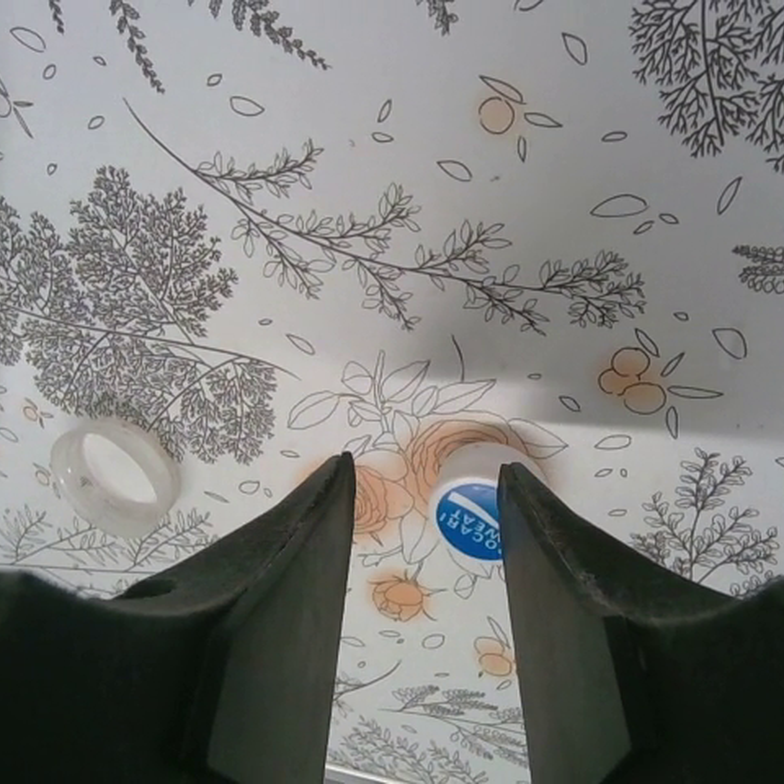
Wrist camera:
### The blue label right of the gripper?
yes

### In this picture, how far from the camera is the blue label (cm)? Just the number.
16.1

